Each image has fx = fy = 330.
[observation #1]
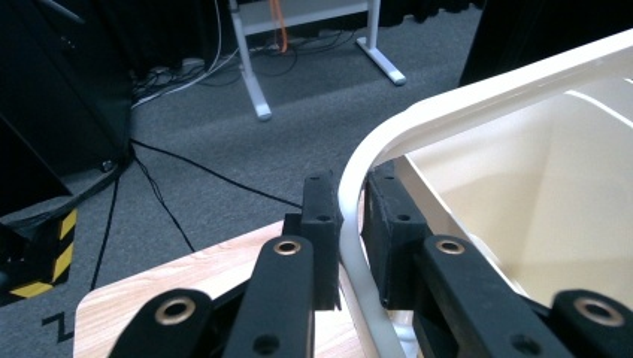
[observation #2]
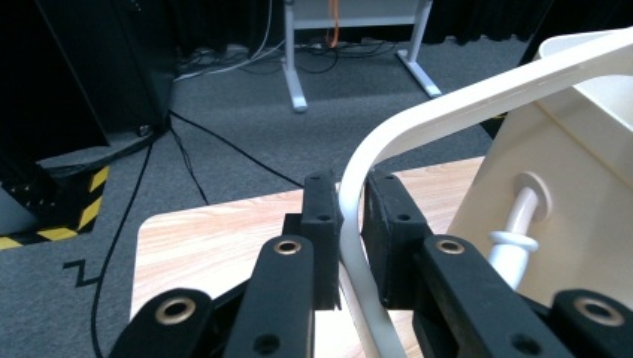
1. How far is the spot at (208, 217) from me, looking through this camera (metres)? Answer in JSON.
{"value_m": 0.46}
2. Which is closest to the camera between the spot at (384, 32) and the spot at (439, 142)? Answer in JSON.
{"value": "spot at (439, 142)"}
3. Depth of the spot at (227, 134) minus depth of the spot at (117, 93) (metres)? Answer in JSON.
{"value_m": 0.22}
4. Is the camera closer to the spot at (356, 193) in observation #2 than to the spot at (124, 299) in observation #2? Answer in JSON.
{"value": true}
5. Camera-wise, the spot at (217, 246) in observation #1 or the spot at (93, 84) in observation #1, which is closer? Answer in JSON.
{"value": "spot at (217, 246) in observation #1"}
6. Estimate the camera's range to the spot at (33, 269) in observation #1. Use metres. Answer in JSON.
{"value_m": 1.11}
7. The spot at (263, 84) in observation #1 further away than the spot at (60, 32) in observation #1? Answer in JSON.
{"value": true}
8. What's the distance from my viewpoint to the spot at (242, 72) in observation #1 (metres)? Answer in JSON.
{"value_m": 1.85}
